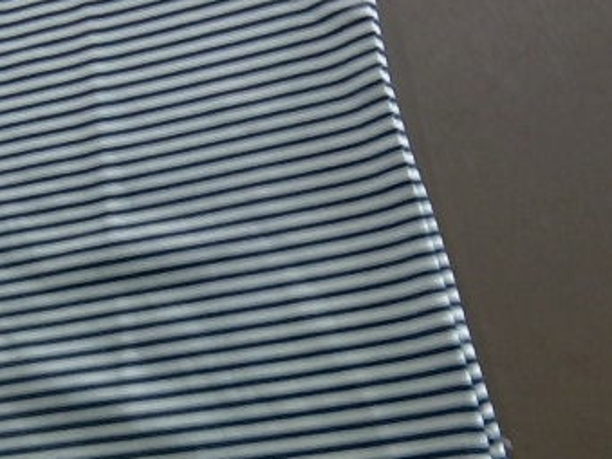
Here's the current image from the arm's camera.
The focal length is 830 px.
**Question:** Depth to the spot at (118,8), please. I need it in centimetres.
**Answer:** roughly 32.2 cm

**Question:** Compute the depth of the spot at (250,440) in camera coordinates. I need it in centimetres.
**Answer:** roughly 27.5 cm

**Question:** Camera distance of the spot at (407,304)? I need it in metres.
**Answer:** roughly 0.276 m

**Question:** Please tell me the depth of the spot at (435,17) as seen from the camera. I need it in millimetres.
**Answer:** roughly 304 mm

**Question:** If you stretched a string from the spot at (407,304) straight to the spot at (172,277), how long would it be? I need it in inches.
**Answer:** roughly 3.2 in

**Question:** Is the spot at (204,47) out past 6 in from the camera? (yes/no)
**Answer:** yes

